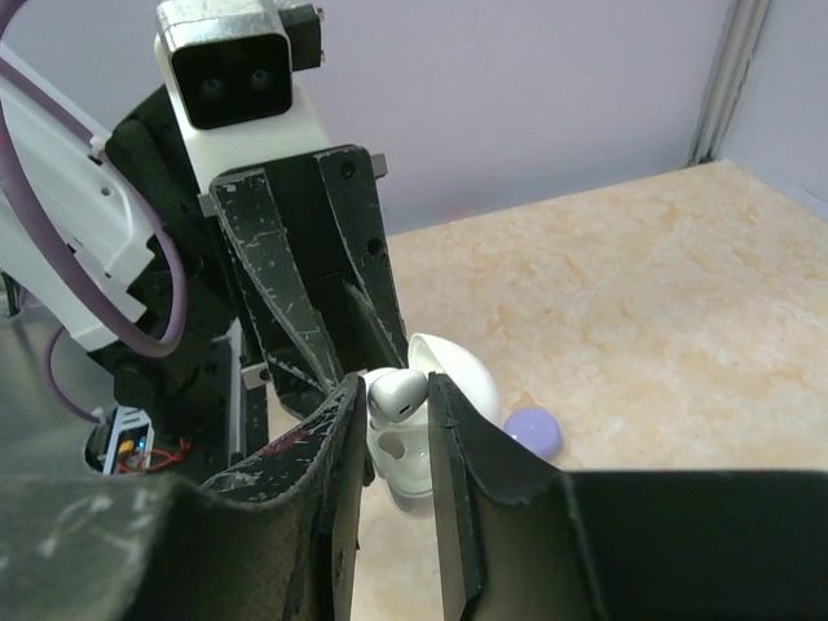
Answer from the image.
Q: How far sideways must you move the gripper to be aligned with the white earbud located at x=397, y=393, in m?
A: 0.001 metres to the left
